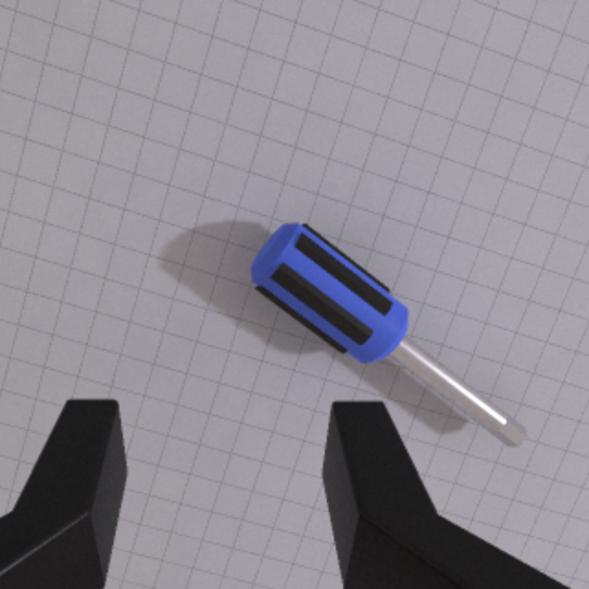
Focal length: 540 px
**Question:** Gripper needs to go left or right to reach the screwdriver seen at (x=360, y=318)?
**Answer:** From what I can see, right.

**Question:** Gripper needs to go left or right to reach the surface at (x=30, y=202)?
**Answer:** From what I can see, left.

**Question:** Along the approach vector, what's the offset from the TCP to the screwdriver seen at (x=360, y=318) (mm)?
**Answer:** 63 mm forward.

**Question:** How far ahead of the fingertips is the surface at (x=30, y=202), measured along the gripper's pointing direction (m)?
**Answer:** Roughly 0.093 m ahead of the tips.

